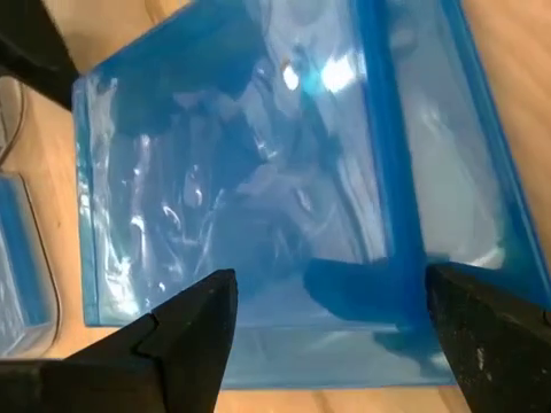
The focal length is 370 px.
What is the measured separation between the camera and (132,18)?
0.729 feet

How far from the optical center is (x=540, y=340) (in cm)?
6.0

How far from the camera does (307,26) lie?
0.412 ft

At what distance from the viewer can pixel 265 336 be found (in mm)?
132

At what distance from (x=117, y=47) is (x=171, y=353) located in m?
0.22

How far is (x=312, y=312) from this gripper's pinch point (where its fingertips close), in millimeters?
19

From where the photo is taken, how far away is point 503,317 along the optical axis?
69 millimetres

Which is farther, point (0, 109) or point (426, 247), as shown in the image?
point (0, 109)

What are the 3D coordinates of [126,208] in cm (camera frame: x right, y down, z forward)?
(-7.1, 0.1, 18.1)

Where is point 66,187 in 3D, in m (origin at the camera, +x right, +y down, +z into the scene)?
(-0.144, -0.013, 0.263)

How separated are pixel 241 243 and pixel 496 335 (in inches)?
3.50

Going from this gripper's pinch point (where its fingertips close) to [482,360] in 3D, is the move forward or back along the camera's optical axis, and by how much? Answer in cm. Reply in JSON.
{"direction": "back", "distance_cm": 3.2}

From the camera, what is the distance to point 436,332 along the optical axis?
0.10m

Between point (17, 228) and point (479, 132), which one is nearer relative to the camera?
point (479, 132)

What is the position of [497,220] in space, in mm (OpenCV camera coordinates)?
(64, 4, 103)

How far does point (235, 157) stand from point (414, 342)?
88 mm

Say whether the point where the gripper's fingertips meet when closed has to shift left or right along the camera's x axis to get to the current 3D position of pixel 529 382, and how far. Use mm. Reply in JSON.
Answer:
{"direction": "right", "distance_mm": 29}

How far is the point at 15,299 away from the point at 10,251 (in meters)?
0.04

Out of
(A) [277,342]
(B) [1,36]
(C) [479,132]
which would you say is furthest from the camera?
(B) [1,36]

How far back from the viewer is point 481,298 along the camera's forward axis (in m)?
0.08

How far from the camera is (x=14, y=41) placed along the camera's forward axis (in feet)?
0.55

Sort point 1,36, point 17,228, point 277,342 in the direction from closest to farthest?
point 277,342, point 1,36, point 17,228

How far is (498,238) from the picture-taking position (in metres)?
0.10

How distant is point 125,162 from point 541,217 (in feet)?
0.56

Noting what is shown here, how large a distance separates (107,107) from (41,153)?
12.9 cm

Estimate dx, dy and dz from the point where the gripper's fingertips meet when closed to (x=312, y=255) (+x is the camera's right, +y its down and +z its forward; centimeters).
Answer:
(-0.4, -0.5, 1.3)

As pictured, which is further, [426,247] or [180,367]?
[426,247]
